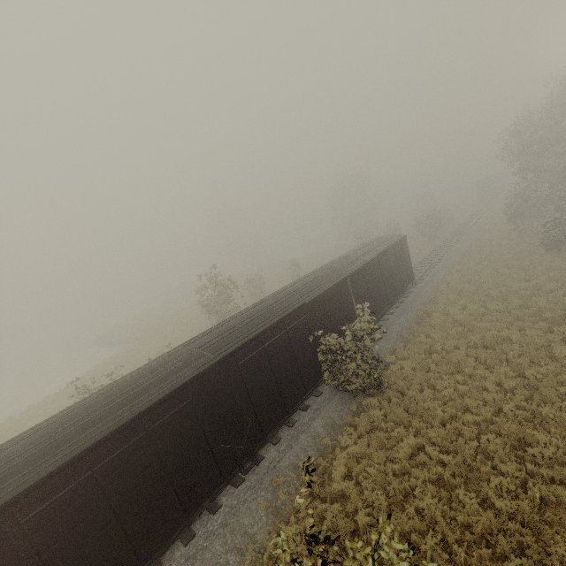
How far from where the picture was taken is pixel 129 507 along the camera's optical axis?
23.4 feet

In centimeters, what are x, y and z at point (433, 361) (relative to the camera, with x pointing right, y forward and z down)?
(786, 1476, 408)

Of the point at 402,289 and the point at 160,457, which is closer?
the point at 160,457

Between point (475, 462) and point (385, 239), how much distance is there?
589 inches

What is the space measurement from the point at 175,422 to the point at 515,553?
912 centimetres

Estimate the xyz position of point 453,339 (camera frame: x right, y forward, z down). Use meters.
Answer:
(9.54, 15.86, 3.15)

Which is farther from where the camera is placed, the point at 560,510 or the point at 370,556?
the point at 560,510

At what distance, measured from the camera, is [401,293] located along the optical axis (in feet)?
66.0

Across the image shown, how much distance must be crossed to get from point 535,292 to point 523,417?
11.5 meters

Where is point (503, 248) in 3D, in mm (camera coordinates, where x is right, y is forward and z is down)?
(20857, 26750, -3218)

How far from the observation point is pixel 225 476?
30.0 ft

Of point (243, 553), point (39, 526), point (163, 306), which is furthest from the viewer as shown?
point (163, 306)

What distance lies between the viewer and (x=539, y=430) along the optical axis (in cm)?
877

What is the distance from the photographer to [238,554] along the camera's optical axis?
821 cm

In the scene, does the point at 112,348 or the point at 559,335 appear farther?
the point at 112,348

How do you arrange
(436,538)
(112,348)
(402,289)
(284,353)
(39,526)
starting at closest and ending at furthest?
(39,526) → (436,538) → (284,353) → (402,289) → (112,348)

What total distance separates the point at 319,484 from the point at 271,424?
8.45ft

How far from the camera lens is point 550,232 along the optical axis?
2272cm
